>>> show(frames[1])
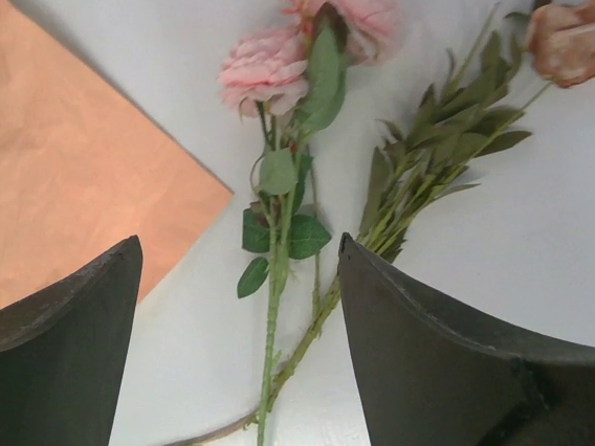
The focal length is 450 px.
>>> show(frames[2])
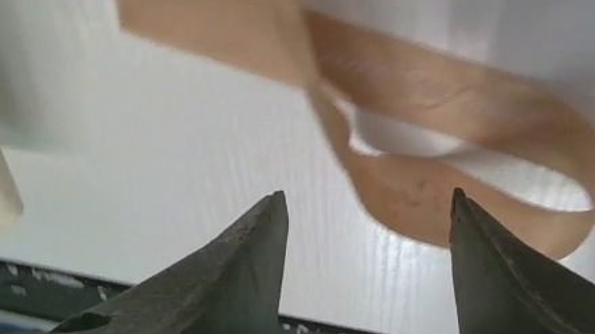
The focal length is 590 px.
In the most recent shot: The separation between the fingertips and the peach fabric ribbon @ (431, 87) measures 3.5 cm.
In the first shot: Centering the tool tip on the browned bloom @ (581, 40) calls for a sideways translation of 18.4 cm to the right.
